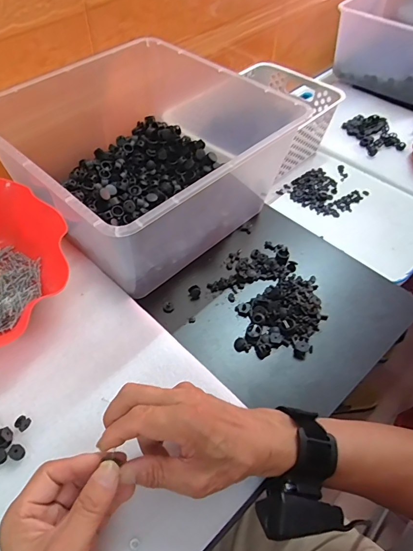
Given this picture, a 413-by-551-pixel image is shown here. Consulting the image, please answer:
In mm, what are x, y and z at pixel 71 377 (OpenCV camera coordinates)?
(-140, 106, 370)

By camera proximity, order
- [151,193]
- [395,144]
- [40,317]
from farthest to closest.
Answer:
[395,144] > [151,193] > [40,317]

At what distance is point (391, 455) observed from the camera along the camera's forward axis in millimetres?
311

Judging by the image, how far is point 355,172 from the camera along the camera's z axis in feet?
2.670

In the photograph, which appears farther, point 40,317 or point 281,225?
point 281,225

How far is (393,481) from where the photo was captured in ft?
1.019

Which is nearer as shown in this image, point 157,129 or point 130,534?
point 130,534

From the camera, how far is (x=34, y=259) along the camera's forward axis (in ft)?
1.468

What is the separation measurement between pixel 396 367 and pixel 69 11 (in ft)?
4.308

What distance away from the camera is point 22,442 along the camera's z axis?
0.324m

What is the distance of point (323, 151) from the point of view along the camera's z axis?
2.806ft

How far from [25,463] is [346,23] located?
1.090 meters

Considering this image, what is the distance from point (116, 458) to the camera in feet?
0.875

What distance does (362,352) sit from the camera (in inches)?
16.62

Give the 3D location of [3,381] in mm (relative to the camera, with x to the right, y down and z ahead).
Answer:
(-212, 111, 368)

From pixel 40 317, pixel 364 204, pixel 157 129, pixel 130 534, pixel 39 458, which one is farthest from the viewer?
pixel 364 204

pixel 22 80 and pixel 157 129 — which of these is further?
pixel 157 129

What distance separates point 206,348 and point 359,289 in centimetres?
20.7

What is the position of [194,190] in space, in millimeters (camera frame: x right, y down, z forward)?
(-12, -78, 361)

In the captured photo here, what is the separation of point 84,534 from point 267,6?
956 millimetres

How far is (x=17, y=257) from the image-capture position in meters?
0.451

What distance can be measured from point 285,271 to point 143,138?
0.312 metres

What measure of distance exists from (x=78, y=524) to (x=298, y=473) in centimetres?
17.4
